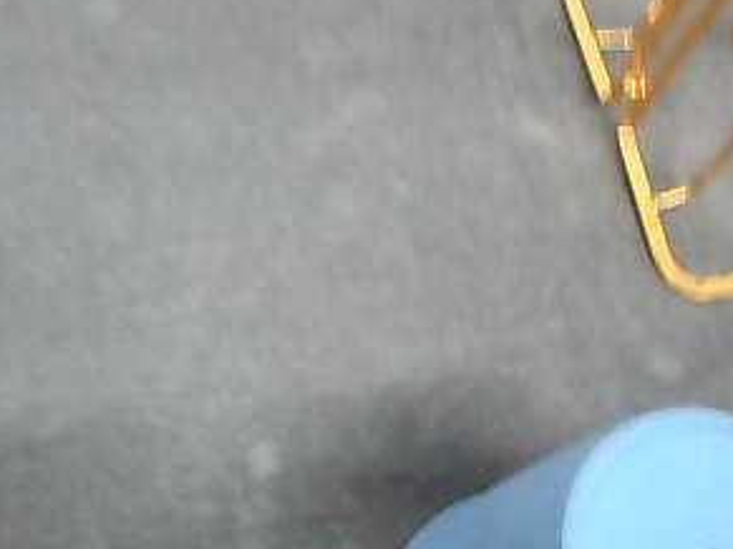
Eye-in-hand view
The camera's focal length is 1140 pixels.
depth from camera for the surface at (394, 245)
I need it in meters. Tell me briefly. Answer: 0.348 m from the camera.
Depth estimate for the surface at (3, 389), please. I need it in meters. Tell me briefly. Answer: 0.309 m or so.
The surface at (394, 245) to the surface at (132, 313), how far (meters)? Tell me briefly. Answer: Roughly 0.080 m.
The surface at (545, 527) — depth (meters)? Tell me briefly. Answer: Depth: 0.207 m.
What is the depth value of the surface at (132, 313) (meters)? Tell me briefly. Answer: Around 0.324 m.
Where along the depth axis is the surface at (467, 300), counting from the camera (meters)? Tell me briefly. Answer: Roughly 0.344 m from the viewpoint.
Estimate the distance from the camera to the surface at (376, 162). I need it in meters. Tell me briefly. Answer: Maybe 0.361 m.
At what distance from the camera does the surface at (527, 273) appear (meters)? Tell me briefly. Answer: I'd say 0.352 m.
